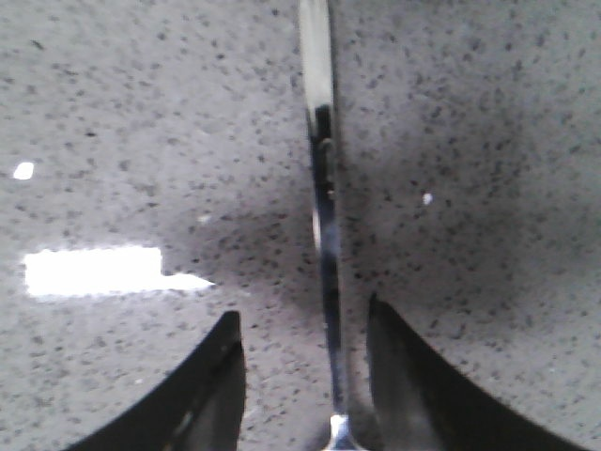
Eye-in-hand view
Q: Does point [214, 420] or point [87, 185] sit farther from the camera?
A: As for point [214, 420] and point [87, 185], the farther away is point [87, 185].
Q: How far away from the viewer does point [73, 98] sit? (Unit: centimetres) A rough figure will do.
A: The depth of point [73, 98] is 14 centimetres.
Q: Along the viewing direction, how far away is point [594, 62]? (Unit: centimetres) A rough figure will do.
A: In camera coordinates, point [594, 62] has a depth of 14 centimetres.
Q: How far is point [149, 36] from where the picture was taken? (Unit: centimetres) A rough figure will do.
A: The estimated depth of point [149, 36] from the camera is 14 centimetres.
